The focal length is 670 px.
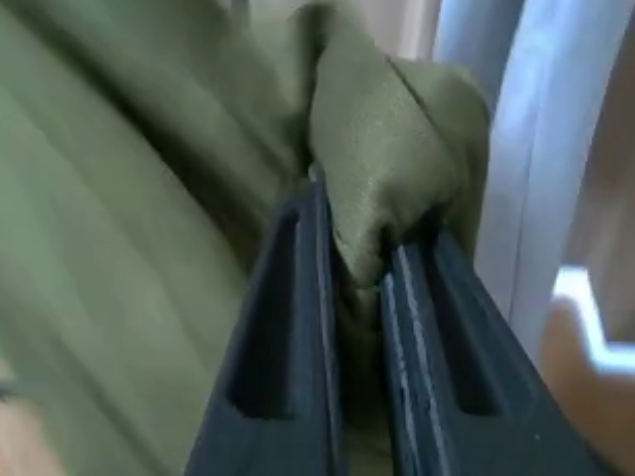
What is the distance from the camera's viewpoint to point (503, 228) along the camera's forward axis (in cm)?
36.2

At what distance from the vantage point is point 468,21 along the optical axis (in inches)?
12.36

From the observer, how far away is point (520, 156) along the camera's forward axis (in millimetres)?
326

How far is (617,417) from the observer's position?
91.3 cm

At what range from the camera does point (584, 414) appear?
919 millimetres

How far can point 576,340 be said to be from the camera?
0.989 m

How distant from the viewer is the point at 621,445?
2.908 feet

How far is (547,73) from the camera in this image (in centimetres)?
29.3
